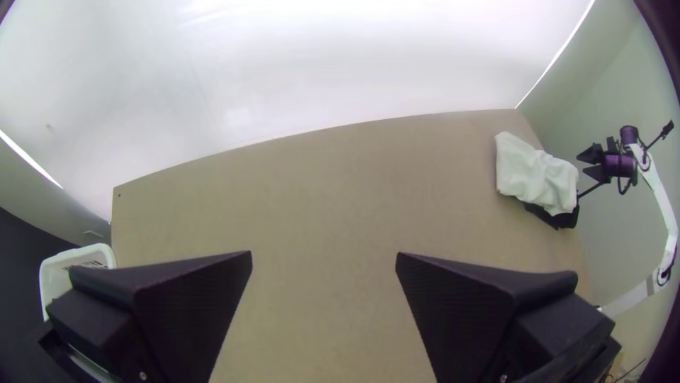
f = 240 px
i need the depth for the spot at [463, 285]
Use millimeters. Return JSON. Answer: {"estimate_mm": 60}
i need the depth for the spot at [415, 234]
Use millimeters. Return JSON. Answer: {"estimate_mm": 419}
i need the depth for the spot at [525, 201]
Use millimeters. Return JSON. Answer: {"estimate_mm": 433}
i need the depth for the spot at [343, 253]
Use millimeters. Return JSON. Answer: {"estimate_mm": 398}
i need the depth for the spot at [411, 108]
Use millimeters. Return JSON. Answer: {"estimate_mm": 676}
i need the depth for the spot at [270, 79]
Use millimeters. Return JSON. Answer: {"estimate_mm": 468}
